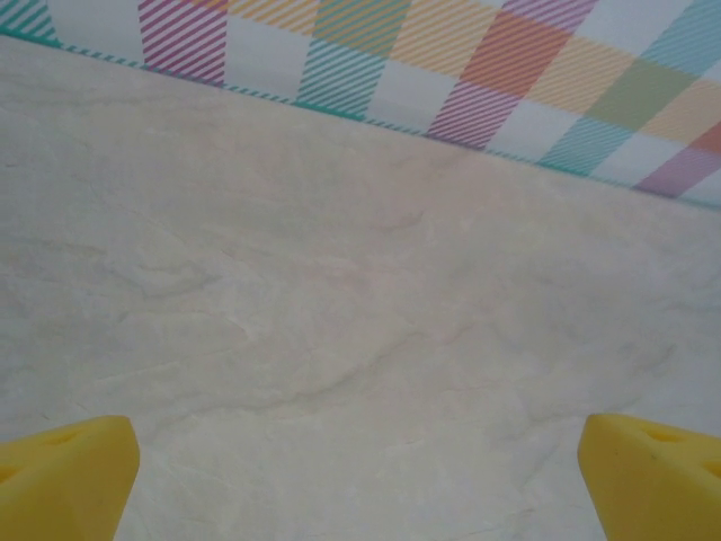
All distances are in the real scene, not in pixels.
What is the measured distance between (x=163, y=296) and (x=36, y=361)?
10.2cm

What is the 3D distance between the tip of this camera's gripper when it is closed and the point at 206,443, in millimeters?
291

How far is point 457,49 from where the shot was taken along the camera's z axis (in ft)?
1.574

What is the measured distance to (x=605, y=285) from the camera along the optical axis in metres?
0.547

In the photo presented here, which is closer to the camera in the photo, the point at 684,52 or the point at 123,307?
the point at 123,307

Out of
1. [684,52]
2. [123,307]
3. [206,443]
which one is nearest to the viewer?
[206,443]

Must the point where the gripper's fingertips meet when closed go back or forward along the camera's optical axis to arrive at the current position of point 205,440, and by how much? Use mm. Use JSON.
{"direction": "forward", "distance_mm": 250}

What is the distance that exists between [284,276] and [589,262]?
390 millimetres

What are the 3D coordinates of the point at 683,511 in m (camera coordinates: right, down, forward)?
(0.049, 0.036, 0.066)

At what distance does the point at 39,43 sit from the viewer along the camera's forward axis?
479 mm

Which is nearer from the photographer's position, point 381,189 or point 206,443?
point 206,443

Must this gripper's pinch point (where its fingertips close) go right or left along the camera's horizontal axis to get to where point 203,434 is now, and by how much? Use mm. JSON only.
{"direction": "left", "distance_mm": 118}

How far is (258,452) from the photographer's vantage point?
1.147 ft

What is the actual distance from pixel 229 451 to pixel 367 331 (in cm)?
16.0

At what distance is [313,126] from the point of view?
52.0 cm

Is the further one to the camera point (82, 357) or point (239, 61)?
point (239, 61)

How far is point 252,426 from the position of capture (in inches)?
14.04

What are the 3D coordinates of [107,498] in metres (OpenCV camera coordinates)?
(-0.047, 0.043, 0.083)

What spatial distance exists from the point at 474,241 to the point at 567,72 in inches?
8.68

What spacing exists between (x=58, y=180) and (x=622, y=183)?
2.405ft

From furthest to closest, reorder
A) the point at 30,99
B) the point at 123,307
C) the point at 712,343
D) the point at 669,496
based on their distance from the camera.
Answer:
1. the point at 712,343
2. the point at 30,99
3. the point at 123,307
4. the point at 669,496

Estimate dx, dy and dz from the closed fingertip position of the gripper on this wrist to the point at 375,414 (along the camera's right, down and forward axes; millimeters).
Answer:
(18, 91, 298)

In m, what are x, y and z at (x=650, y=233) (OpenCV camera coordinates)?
(0.420, -0.054, 0.621)

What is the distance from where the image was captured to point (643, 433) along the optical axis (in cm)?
7.8

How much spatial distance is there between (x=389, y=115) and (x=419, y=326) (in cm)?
28.0

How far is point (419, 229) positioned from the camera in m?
0.499

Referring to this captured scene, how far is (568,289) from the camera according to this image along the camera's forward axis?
20.69 inches
